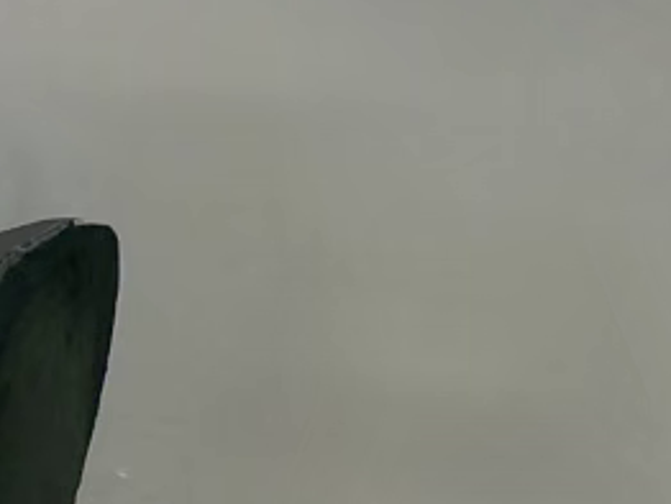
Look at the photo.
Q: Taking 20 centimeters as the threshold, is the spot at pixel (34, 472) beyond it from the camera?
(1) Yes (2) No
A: 2
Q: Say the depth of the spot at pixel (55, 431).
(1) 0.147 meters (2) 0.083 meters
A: 2
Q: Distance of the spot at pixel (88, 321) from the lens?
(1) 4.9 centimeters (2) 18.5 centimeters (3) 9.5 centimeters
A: 3
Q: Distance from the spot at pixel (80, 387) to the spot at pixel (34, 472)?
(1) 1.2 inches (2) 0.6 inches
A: 2
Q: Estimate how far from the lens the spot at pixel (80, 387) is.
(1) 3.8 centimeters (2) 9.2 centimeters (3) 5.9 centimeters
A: 2
